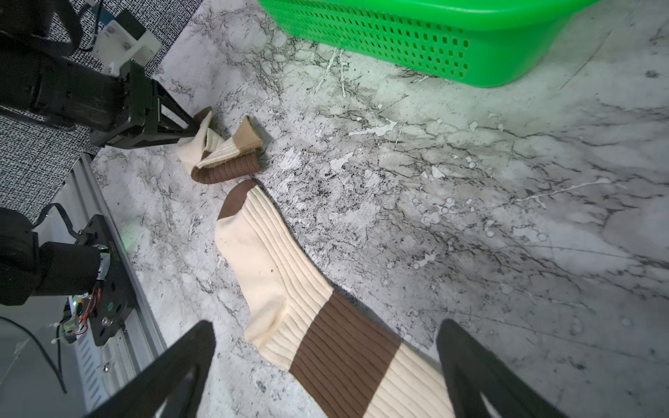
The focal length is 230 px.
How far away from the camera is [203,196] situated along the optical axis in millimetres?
315

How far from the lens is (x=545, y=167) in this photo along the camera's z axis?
0.172m

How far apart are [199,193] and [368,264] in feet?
0.813

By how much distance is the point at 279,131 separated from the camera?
293 millimetres

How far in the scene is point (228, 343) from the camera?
23.4 centimetres

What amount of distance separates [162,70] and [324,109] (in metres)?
0.419

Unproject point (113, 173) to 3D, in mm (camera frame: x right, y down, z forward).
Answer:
(-397, -51, 437)

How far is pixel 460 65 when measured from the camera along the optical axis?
0.607ft

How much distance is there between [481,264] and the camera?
0.170m

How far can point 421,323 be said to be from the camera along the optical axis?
0.571ft

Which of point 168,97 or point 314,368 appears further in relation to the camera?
point 168,97

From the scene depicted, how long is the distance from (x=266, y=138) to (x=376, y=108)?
5.56 inches

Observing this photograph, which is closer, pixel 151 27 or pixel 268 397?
pixel 268 397

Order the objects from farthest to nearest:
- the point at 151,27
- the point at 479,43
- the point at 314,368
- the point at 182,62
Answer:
the point at 151,27, the point at 182,62, the point at 314,368, the point at 479,43

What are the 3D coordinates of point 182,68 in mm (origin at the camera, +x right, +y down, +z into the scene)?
(-274, -240, 447)

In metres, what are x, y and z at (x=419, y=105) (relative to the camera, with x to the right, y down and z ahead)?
(0.091, -0.088, 0.227)

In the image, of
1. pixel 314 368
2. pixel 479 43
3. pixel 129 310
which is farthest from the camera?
pixel 129 310

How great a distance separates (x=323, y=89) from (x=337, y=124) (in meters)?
0.055

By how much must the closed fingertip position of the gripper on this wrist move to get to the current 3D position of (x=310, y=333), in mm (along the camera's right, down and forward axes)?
(-13, 53, 104)

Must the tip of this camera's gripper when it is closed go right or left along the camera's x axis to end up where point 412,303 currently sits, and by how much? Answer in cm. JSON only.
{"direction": "right", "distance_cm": 6.6}

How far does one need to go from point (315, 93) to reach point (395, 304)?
0.774 feet

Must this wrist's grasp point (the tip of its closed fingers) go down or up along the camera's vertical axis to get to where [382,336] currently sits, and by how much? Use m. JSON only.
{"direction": "down", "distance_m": 0.045}

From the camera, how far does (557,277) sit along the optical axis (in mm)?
151

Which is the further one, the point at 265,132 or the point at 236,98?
the point at 236,98

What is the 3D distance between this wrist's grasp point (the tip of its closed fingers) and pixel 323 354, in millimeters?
116

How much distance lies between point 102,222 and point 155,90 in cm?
26.2

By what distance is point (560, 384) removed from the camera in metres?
0.137
